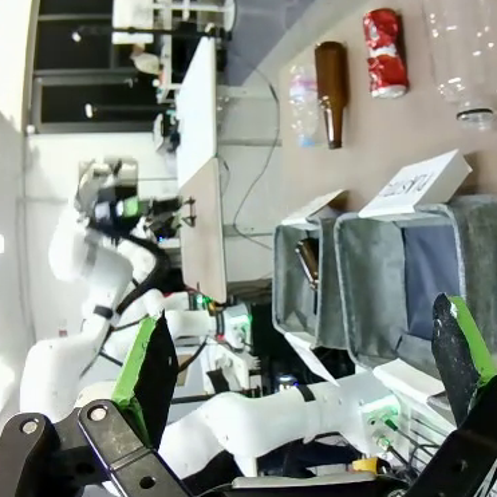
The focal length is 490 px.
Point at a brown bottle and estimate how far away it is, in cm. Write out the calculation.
Pixel: (331, 60)
Edges: (331, 42), (331, 148)
Size in pixels = 148 - 42 = 106 px
True size ≈ 20.1 cm
Depth = focal length × true size / size in pixels = 490 × 20.1 / 106 = 92.9 cm
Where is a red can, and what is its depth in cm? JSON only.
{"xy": [382, 24], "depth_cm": 69.2}
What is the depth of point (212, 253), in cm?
216.4
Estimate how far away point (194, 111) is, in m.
2.511
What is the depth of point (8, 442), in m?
0.091
